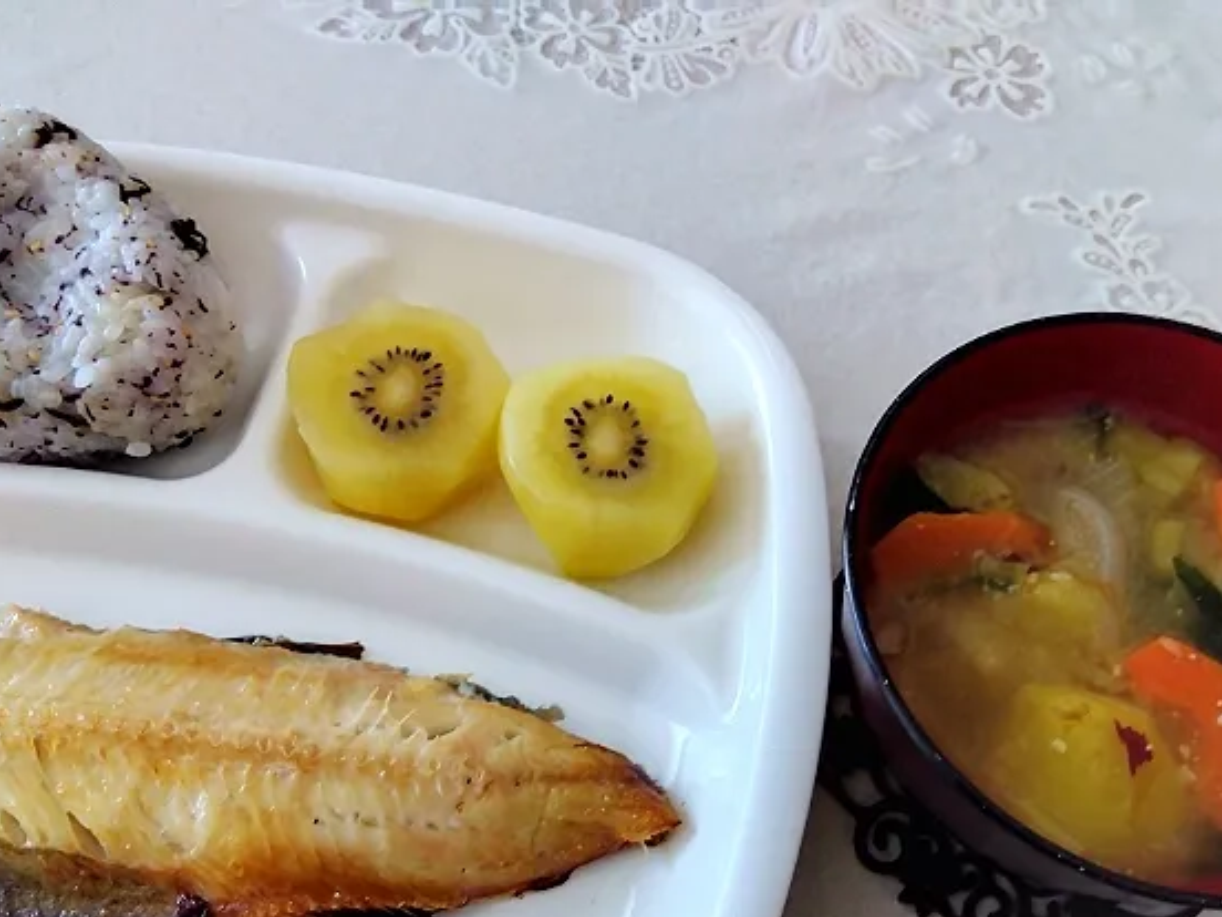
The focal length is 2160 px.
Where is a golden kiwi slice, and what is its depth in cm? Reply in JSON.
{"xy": [397, 408], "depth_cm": 43.0}
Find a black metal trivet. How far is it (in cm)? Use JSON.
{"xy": [950, 860], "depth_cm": 40.2}
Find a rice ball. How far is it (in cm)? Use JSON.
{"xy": [36, 304], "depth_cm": 43.7}
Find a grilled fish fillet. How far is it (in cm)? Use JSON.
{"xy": [206, 785], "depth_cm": 39.3}
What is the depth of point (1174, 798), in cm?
37.5
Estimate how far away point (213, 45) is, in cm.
52.1
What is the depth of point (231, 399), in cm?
45.2
